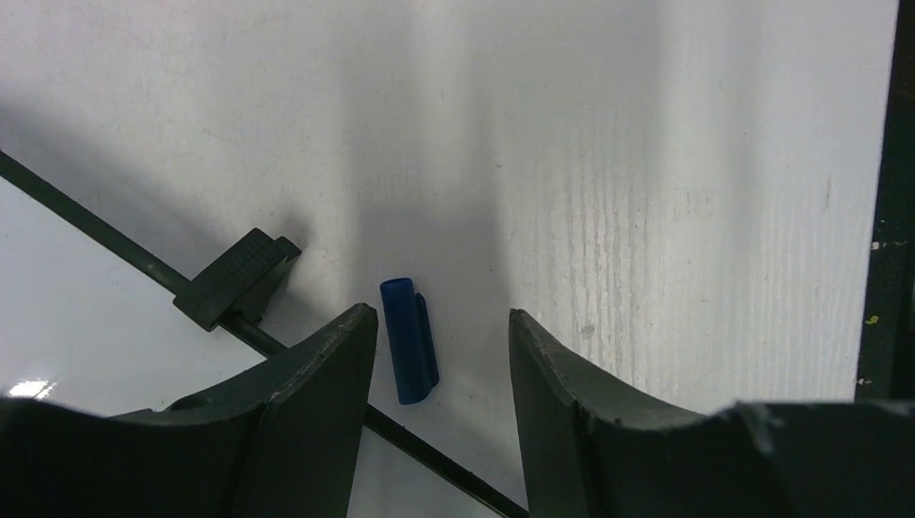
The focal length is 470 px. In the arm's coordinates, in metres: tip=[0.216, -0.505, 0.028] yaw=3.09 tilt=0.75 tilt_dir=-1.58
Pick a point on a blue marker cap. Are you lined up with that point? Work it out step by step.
Blue marker cap: pixel (405, 302)
Going straight down, the gripper lands at: (441, 310)
Gap right in the image ≈ -0.012 m
Gap up in the image ≈ 0.003 m
Image right, in the arm's axes = (cos(yaw), sin(yaw)) = (cos(3.09), sin(3.09)) = (-0.999, 0.052)
Image up, in the arm's axes = (-sin(yaw), cos(yaw)) = (-0.052, -0.999)
Move = gap right · image right + gap up · image up = -0.012 · (-0.999, 0.052) + 0.003 · (-0.052, -0.999) = (0.012, -0.004) m
Goal = tip + move = (0.216, -0.505) + (0.012, -0.004) = (0.228, -0.509) m
Distance to move = √(0.012² + (-0.004)²) = 0.013 m
Lined up (within 0.02 m)? 0.013 < 0.02, so yes
